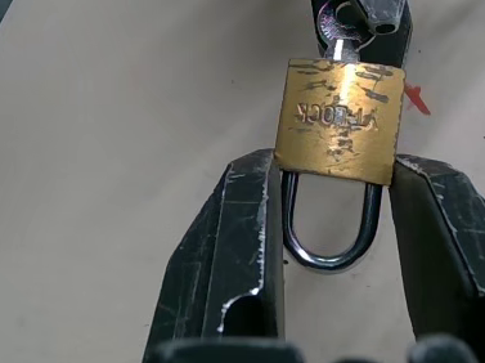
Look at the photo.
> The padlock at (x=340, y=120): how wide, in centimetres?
~2.4 cm.
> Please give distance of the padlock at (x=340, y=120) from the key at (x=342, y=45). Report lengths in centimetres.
~2.3 cm.
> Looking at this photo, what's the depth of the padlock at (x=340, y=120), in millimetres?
~103 mm.
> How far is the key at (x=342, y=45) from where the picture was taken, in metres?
~0.117 m.
